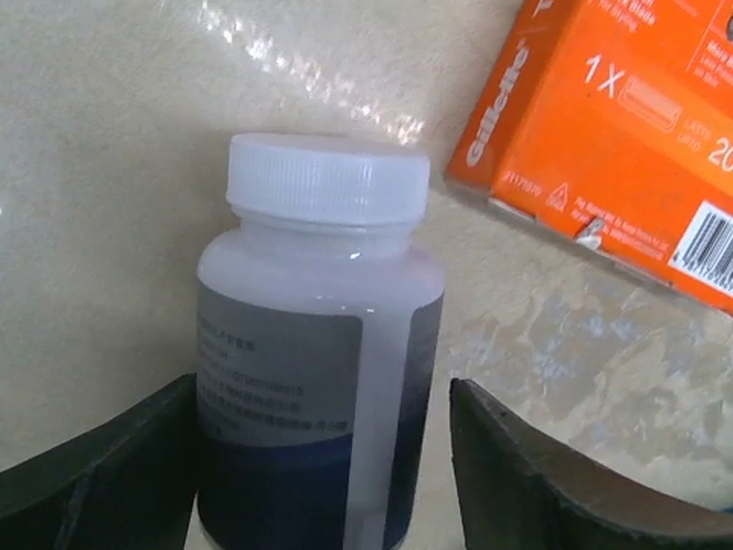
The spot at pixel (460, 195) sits 0.16 meters from the camera.
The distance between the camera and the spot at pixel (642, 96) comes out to 0.14 meters.
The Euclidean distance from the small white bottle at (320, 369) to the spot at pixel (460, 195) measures 0.07 meters.
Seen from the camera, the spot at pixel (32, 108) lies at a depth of 0.12 meters.
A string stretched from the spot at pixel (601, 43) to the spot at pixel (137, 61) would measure 0.10 meters.
